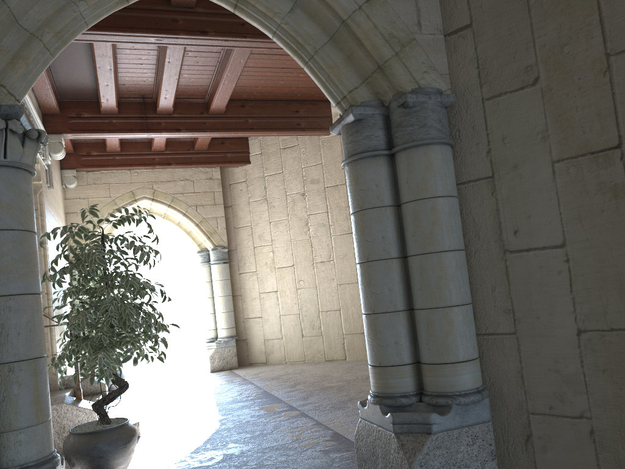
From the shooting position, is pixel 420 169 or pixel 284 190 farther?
pixel 284 190

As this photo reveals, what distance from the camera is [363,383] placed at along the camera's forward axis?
5.36 metres

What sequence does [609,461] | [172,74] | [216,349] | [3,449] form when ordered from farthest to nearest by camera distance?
[216,349] > [172,74] > [609,461] > [3,449]

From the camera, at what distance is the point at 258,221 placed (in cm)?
789

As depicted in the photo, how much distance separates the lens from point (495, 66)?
232cm

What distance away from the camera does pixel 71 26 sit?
82.5 inches

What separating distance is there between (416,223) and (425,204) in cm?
9

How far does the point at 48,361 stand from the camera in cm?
515

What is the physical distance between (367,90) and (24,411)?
1876 mm

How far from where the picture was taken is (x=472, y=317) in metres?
2.31

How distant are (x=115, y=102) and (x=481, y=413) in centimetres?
495

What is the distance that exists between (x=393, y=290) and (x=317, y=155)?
5.37 metres

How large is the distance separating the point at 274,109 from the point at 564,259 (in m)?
5.00

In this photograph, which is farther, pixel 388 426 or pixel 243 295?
pixel 243 295

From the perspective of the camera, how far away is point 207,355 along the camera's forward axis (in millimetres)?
7686

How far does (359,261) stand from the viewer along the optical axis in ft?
8.04

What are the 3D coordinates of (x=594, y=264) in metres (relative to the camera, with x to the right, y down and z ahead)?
(1.08, 0.02, 2.08)

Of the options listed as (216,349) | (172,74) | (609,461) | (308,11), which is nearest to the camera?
(609,461)

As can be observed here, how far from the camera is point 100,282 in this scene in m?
3.05

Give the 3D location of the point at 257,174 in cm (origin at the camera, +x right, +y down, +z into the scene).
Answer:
(-81, -124, 791)

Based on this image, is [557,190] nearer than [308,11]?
Yes

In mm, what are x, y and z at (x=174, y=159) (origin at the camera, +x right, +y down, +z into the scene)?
(-1947, -1408, 7614)

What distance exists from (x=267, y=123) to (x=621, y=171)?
5.01 m
